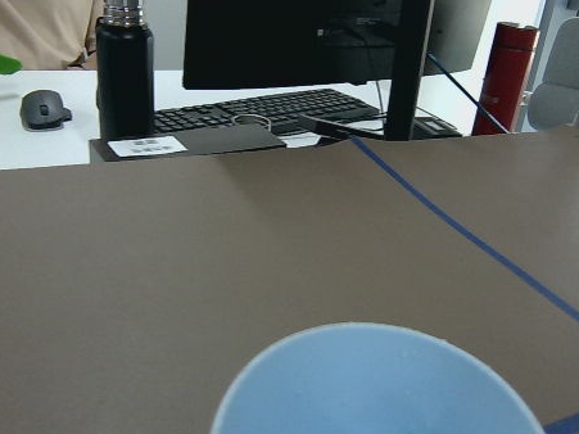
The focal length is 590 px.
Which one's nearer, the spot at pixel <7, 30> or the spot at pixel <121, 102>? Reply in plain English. The spot at pixel <121, 102>, I think.
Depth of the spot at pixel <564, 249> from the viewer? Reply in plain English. That's 0.51 metres.
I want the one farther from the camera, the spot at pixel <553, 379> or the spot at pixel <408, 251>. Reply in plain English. the spot at pixel <408, 251>
